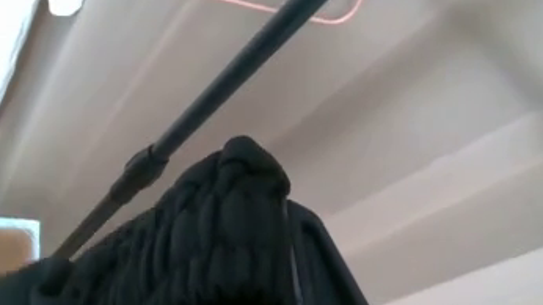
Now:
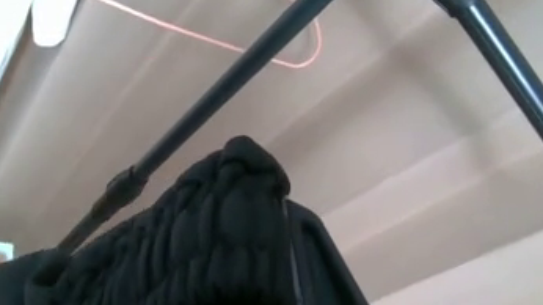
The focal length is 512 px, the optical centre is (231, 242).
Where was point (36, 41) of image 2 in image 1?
[52, 11]
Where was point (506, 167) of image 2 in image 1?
out of view
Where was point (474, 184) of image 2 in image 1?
[541, 165]
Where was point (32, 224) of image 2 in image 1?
[57, 201]
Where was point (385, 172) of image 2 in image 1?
[436, 150]
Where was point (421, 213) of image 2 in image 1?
[476, 196]
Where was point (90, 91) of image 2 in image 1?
[112, 62]
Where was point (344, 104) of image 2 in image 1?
[391, 73]
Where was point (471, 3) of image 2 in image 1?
out of view
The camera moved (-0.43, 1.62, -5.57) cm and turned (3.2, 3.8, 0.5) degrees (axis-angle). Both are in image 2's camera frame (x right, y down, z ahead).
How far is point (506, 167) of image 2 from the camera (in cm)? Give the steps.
In image 1: out of view, so can't triangulate
Depth by eye ≈ 58.1 cm
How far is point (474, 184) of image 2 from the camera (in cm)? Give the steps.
In image 1: (541, 165)
Lens distortion: small
Without the rotation = (541, 165) rotated by (-3.2, -3.8, -0.5) degrees = (494, 194)
Parallax in x = 494 - 474 = 20 px
Pixels from centre = 494 - 231 = 263 px
Depth = (focal length · move right - pixels from centre · move ahead) / parallax = (512 · (-0.43) - 263 · (-5.57)) / 20 = (-220.16 - (-1464.91)) / 20 = 1244.75 / 20 = 62.2 cm
